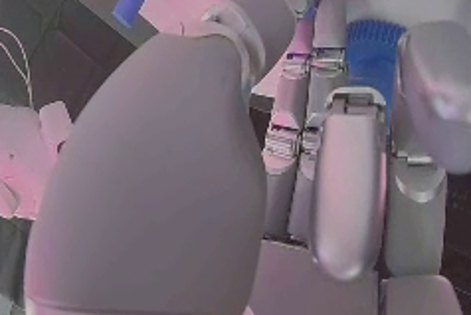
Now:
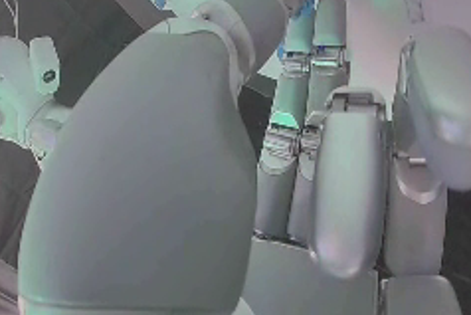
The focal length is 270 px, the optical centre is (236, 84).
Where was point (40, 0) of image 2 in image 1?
[58, 57]
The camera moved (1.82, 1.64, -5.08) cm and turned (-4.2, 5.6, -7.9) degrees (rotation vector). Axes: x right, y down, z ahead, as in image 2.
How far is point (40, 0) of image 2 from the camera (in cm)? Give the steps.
In image 1: (58, 57)
Lens distortion: too large to triangulate
Depth ≈ 95.2 cm
